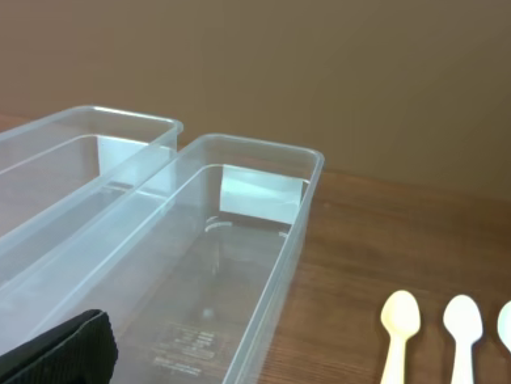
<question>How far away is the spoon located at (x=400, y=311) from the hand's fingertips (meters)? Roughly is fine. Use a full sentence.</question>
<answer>Right now, the spoon located at (x=400, y=311) is 0.29 m from the gripper tips.</answer>
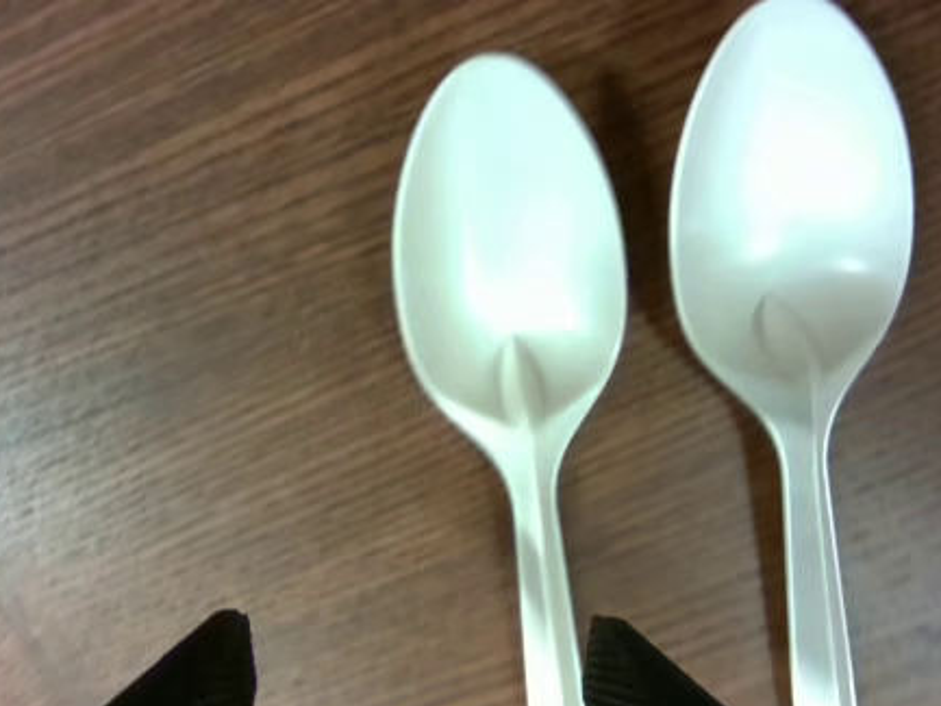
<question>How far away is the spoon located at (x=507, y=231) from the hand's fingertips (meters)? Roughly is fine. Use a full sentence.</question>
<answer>Right now, the spoon located at (x=507, y=231) is 0.06 m from the gripper tips.</answer>
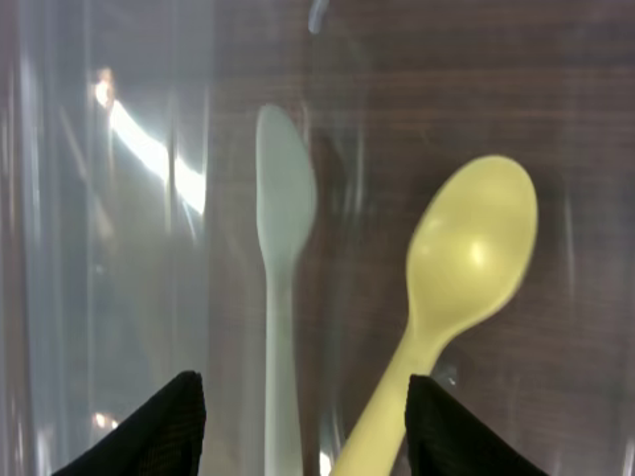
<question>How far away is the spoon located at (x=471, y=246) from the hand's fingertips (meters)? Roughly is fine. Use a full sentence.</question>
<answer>Right now, the spoon located at (x=471, y=246) is 0.07 m from the gripper tips.</answer>
